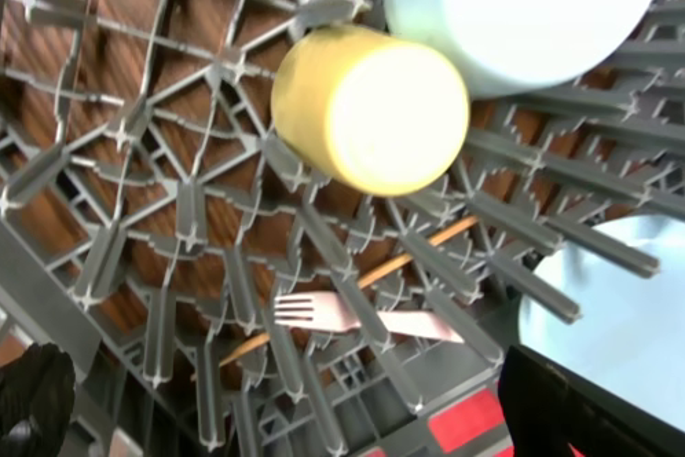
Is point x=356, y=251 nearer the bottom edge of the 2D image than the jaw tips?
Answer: no
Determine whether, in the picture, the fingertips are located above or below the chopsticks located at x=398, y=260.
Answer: below
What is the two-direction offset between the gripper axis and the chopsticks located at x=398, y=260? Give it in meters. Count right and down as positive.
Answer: 0.075, 0.090
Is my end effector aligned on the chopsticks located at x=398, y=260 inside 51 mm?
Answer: no
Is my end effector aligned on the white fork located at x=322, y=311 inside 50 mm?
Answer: no
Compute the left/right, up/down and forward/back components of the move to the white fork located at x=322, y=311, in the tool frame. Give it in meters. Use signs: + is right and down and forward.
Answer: 0.023, 0.112, 0.158
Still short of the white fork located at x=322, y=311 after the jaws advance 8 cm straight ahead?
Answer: yes
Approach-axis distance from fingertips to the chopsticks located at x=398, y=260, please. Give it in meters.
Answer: 0.183
